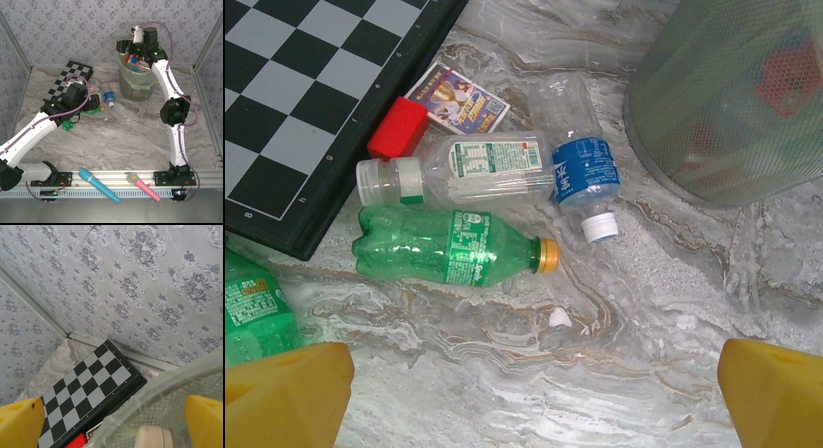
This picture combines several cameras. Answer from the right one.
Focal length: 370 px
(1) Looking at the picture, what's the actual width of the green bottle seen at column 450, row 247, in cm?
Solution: ~5.7 centimeters.
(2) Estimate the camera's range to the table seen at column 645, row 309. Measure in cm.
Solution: ~36.0 centimeters.
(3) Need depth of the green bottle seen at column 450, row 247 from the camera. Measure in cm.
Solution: ~27.3 centimeters.
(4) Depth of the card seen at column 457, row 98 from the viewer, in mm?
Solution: ~362 millimeters.
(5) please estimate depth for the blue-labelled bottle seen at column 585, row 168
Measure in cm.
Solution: ~32.0 centimeters.
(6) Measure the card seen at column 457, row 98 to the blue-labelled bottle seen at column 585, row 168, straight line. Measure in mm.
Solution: ~148 millimeters.
